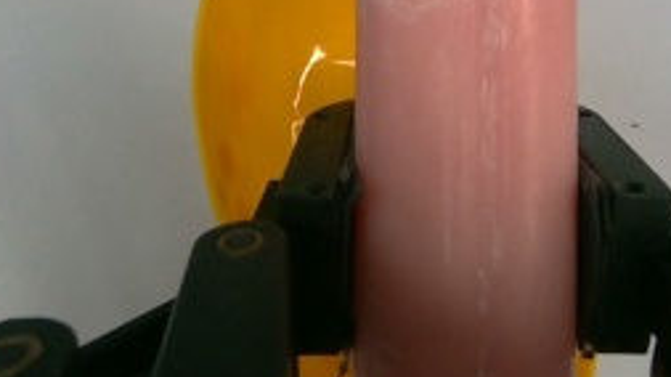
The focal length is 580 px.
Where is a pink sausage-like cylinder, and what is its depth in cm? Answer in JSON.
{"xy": [465, 229], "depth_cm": 7.1}
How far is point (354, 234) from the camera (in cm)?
7.8
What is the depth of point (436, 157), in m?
0.071
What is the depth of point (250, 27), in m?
0.126
